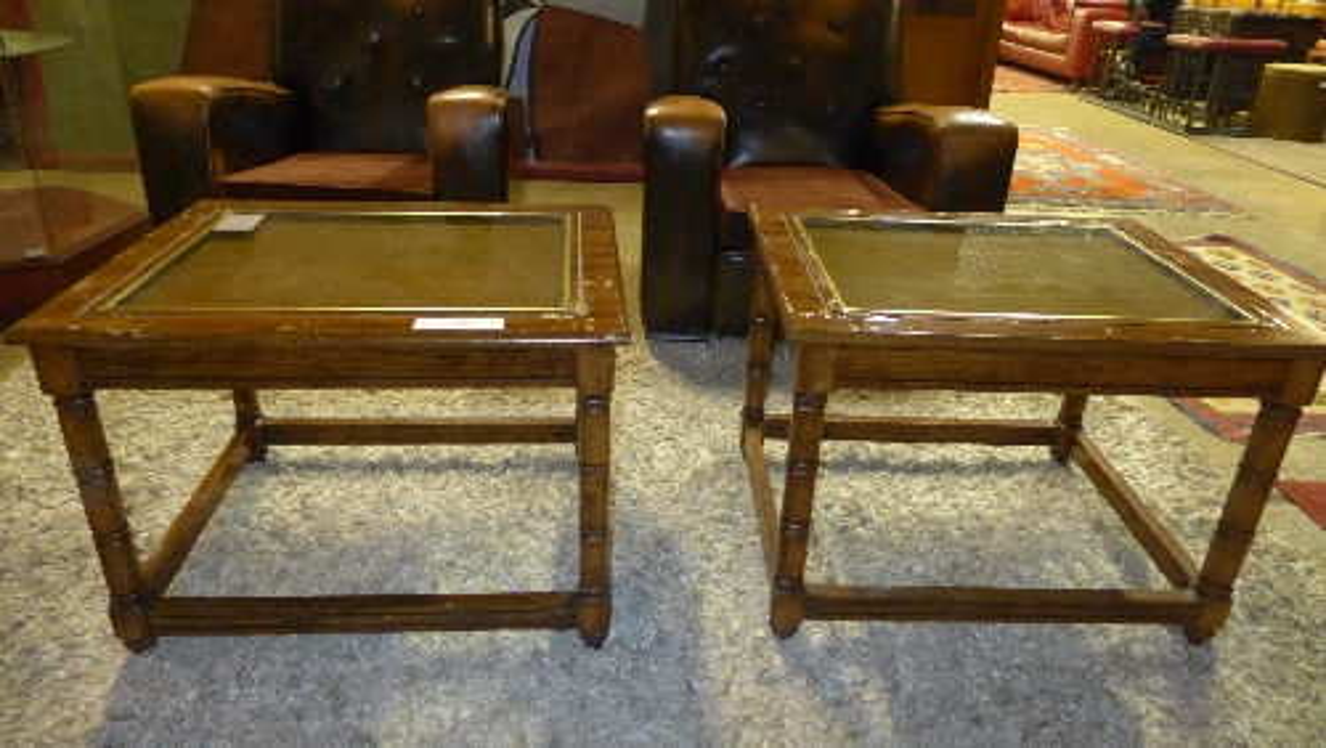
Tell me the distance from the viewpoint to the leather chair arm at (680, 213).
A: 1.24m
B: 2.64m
B
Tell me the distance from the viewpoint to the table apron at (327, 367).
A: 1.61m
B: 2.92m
A
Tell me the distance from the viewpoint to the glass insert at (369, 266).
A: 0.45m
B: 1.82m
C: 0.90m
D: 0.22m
B
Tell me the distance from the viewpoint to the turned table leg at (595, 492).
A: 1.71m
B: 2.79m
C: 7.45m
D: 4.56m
A
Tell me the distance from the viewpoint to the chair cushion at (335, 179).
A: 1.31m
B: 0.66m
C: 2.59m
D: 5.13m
C
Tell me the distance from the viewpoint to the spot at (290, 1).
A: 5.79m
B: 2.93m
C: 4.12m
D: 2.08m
B
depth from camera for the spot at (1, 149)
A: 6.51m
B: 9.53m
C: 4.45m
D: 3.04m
D
